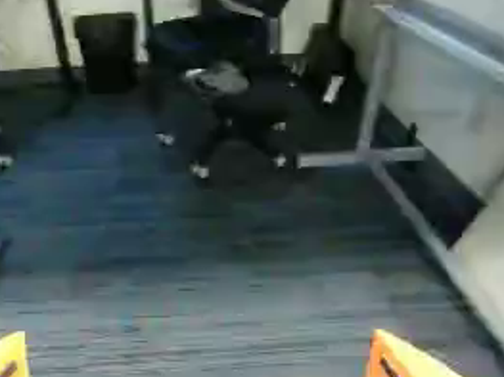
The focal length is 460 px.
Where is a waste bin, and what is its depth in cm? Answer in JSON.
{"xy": [104, 35], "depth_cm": 273.5}
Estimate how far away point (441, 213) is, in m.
1.67
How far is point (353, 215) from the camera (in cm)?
175.6
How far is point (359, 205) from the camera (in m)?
1.80
